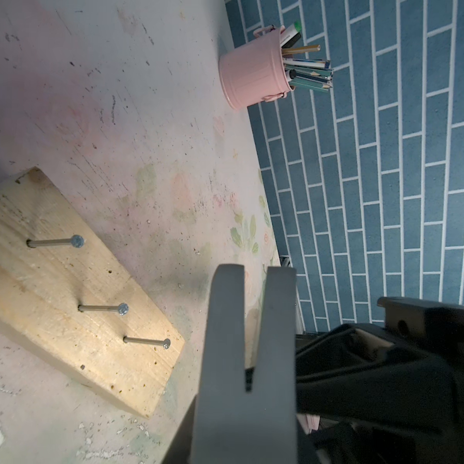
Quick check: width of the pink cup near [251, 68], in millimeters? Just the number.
113
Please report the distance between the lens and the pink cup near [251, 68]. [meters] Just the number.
0.444
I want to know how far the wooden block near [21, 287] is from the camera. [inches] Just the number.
6.2
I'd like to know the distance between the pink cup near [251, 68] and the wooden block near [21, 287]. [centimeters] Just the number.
44.8
